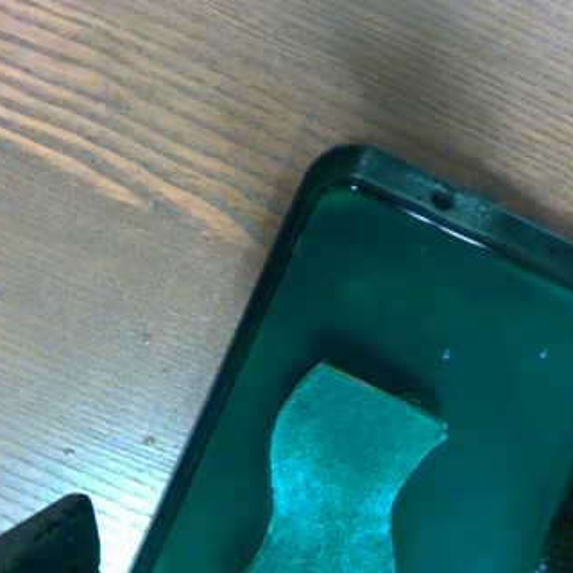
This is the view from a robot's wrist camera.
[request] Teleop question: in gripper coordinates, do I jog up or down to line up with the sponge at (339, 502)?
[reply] down
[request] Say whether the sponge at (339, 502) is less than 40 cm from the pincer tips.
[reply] yes
